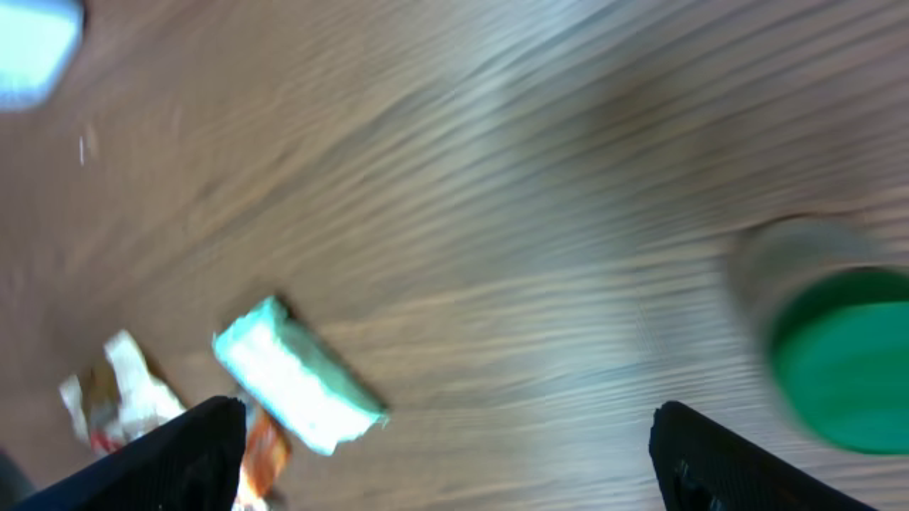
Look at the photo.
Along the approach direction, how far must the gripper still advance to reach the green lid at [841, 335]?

2.3 in

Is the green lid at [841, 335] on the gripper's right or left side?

Right

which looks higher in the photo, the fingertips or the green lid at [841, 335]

The green lid at [841, 335]

